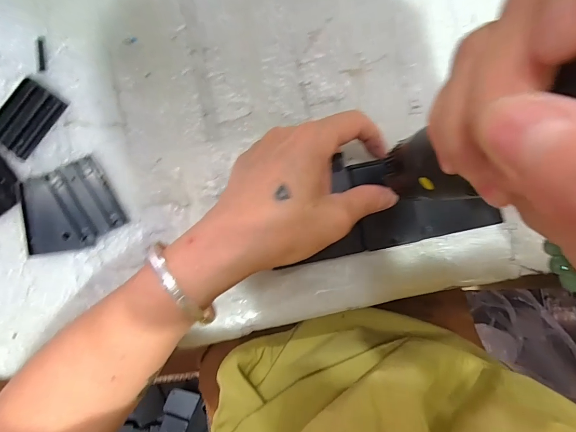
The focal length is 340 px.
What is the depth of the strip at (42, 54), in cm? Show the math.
Endpoints: (41, 36), (42, 72)
Physical size ≈ 2.7 cm
Size in the image = √((42 − 41)² + (72 − 36)²) = 36 px
Distance from the camera = focal length × physical size / size in the image = 340 × 2.7 / 36 = 25.5 cm
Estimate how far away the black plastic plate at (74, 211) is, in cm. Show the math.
Endpoints: (29, 254), (127, 215)
Physical size ≈ 7.6 cm
Size in the image = √((127 − 29)² + (254 − 215)²) = 105 px
Distance from the camera = focal length × physical size / size in the image = 340 × 7.6 / 105 = 24.6 cm
